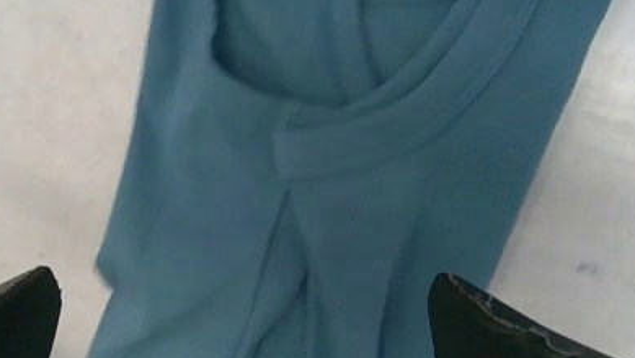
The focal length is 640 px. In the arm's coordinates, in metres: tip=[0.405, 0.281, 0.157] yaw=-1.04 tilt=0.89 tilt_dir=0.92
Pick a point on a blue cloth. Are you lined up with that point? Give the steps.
Blue cloth: at (363, 64)
Where the gripper would land if lowered vertically: (377, 237)
Gap right in the image ≈ -0.007 m
Gap up in the image ≈ 0.068 m
Image right, in the arm's axes = (cos(yaw), sin(yaw)) = (cos(-1.04), sin(-1.04)) = (0.506, -0.862)
Image up, in the arm's axes = (-sin(yaw), cos(yaw)) = (0.862, 0.506)
Move = gap right × image right + gap up × image up = -0.007 × (0.506, -0.862) + 0.068 × (0.862, 0.506) = (0.055, 0.040) m
New position = tip + move = (0.405, 0.281) + (0.055, 0.040) = (0.460, 0.321) m
Distance to move = √(0.055² + 0.040²) = 0.068 m
Lined up (within 0.02 m)? 0.068 ≥ 0.02, so no
